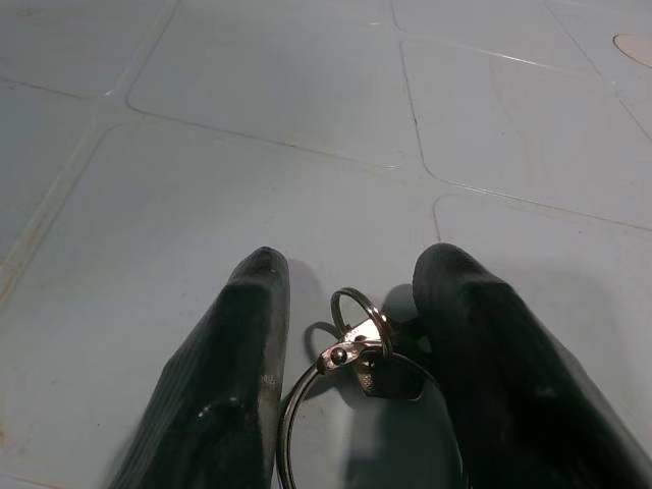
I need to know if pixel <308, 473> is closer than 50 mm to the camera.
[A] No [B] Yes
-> [A]
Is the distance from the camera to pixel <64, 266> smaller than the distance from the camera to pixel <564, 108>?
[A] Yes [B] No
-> [A]
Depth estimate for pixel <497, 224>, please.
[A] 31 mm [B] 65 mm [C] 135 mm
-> [C]
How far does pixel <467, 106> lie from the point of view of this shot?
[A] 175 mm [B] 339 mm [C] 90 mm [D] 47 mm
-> [A]
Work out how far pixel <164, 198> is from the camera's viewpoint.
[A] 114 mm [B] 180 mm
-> [A]
